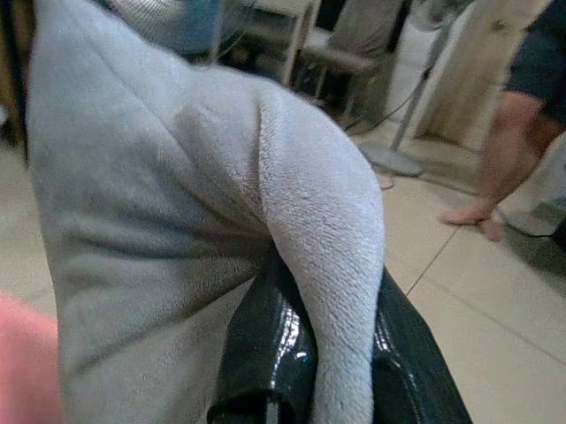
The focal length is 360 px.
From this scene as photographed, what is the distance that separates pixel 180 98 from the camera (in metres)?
0.12

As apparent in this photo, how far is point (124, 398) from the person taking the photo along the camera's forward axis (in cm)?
9.5

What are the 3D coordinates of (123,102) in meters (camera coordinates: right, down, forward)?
(-0.055, -0.038, 0.122)

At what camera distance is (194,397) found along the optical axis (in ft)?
0.29

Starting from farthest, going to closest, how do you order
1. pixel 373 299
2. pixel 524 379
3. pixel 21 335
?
pixel 524 379 → pixel 21 335 → pixel 373 299

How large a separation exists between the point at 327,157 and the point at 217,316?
0.05 m

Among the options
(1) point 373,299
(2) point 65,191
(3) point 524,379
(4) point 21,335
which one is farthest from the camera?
(3) point 524,379

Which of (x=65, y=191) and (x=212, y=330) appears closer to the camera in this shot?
(x=212, y=330)

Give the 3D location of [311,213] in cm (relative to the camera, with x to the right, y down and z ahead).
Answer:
(0.5, 0.0, 6.7)

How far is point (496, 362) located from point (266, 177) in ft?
3.31

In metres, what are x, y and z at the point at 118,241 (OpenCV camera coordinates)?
(-0.053, 0.009, 0.113)

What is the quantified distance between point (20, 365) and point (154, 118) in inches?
12.47

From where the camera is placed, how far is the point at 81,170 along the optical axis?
122 millimetres

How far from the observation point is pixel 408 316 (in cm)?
6.3

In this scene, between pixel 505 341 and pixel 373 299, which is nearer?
pixel 373 299

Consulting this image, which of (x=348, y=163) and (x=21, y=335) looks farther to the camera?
(x=21, y=335)

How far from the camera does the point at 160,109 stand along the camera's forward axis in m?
0.12

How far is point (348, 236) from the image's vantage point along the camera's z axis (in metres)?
0.07

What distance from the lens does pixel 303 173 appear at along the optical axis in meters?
0.07

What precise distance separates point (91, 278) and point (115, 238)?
1.6 centimetres

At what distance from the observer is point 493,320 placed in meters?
0.97

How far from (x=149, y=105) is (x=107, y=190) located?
0.03m
